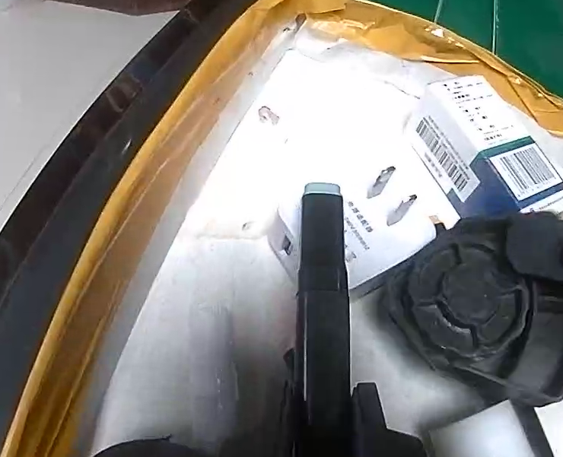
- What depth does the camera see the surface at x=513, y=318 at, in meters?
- 0.13m.
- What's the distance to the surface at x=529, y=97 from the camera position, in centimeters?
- 20cm.
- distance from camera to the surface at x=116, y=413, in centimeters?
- 13cm.
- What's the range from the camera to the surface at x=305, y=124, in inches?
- 8in.
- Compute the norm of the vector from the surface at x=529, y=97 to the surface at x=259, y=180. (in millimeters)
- 137mm.
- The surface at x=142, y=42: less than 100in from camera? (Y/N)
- Y.
